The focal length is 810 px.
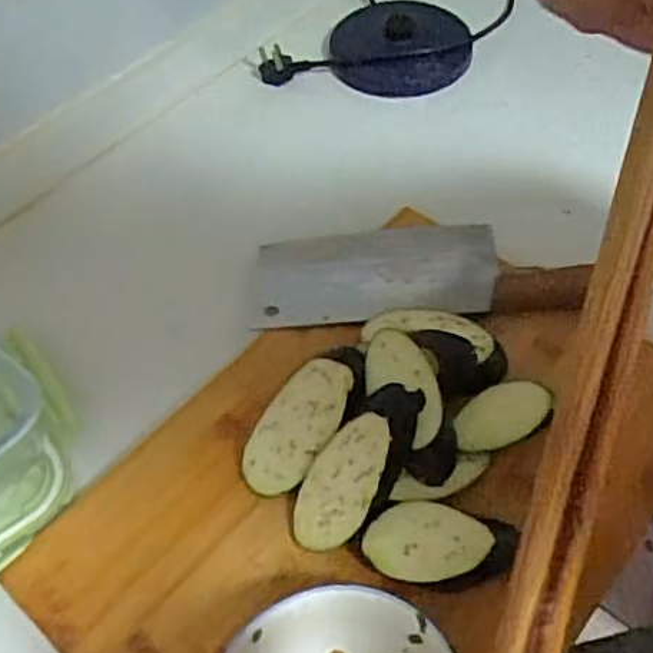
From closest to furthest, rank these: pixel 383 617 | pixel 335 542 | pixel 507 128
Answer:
pixel 383 617 → pixel 335 542 → pixel 507 128

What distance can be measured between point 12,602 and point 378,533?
22.0 cm

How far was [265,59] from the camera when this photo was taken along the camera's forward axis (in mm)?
787

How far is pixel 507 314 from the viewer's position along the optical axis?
586 millimetres

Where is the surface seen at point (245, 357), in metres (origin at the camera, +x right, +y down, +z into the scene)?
(-0.057, 0.020, 0.587)

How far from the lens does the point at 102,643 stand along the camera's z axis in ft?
1.595

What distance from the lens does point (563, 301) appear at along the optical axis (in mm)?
593

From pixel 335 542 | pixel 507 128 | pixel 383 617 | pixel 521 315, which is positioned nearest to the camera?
pixel 383 617

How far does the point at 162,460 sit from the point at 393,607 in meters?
0.196

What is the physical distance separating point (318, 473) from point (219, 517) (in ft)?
0.226

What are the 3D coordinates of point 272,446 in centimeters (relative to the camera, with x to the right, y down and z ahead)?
(-3.3, 7.5, 53.1)

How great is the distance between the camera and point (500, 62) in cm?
76.6

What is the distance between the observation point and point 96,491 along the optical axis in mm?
543

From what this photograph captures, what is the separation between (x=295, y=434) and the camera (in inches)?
20.76

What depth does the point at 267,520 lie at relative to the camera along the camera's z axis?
0.517 m

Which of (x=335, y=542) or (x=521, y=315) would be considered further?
(x=521, y=315)

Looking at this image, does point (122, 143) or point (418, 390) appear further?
point (122, 143)

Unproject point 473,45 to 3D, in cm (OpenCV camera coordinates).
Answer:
(14.7, -28.1, 77.8)

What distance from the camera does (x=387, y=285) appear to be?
610mm

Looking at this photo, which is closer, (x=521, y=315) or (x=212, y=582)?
(x=212, y=582)

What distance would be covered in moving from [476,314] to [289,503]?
19.0 cm

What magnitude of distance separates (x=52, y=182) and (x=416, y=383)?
392mm

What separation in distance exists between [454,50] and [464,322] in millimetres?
342
